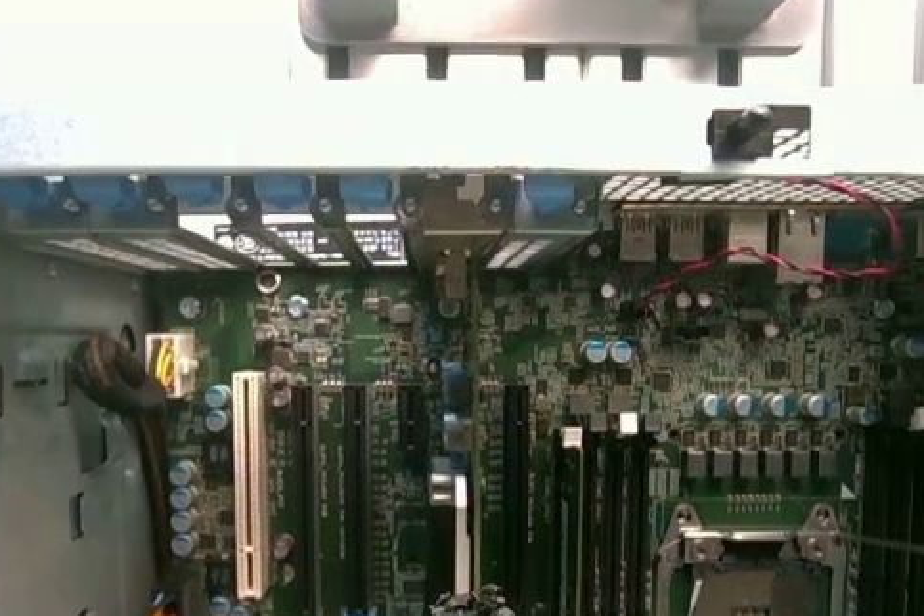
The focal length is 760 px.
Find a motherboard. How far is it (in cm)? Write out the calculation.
Position in the image: (616, 437)
Endpoints: (171, 462), (868, 480)
Size in the image = sqrt((868 - 171)^2 + (480 - 462)^2) = 697 px
Actual size: about 27.6 cm
Distance = focal length * actual size / size in the image = 760 * 27.6 / 697 = 30.1 cm
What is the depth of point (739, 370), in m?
0.29
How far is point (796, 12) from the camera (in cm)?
29.9
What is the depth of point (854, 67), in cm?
30.3
